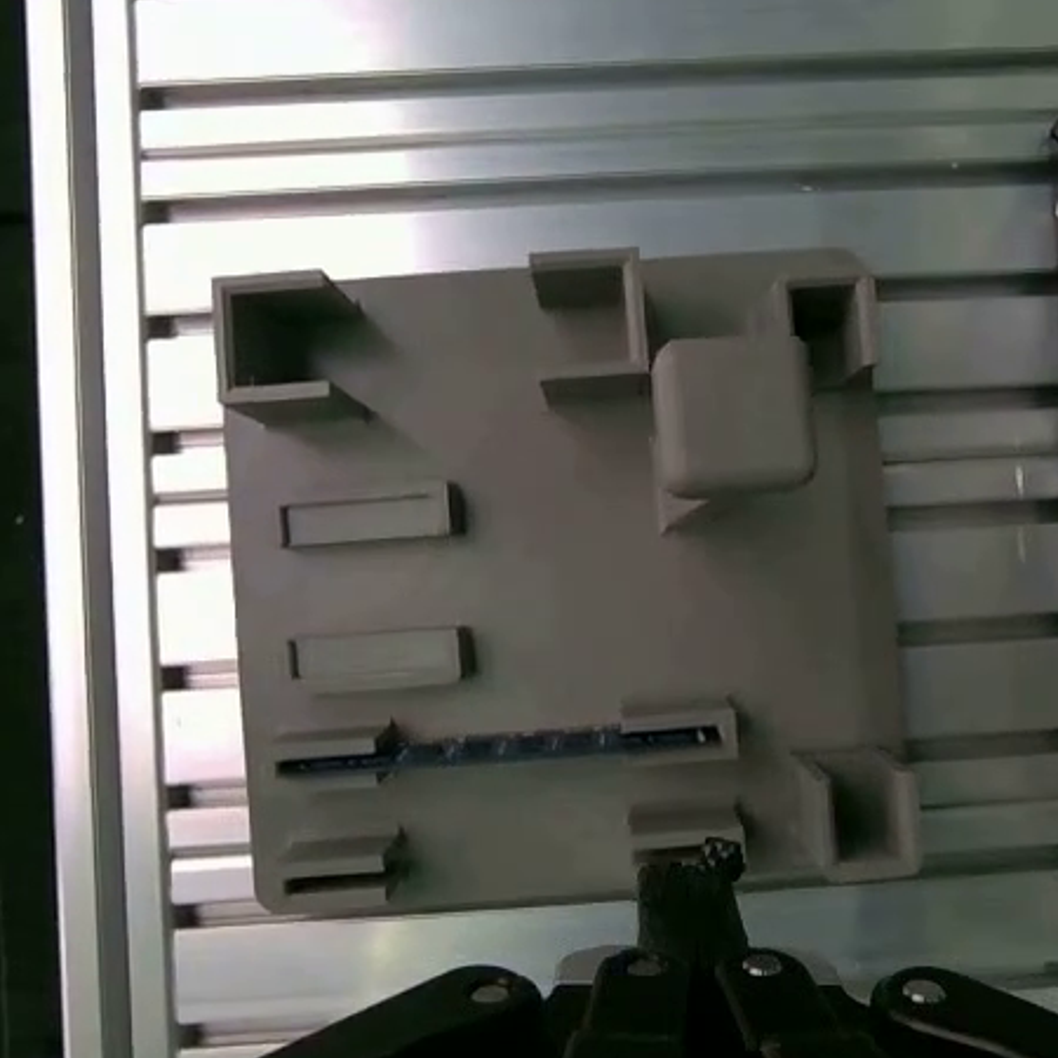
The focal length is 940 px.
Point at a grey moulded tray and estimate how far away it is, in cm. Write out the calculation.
Position in the image: (565, 577)
Opposite edges: (237, 600), (884, 554)
Size in pixels = √((884 - 237)² + (600 - 554)²) = 649 px
True size ≈ 21.6 cm
Depth = focal length × true size / size in pixels = 940 × 21.6 / 649 = 31.3 cm
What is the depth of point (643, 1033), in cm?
9.7
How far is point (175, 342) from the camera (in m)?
0.316
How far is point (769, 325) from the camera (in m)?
0.284
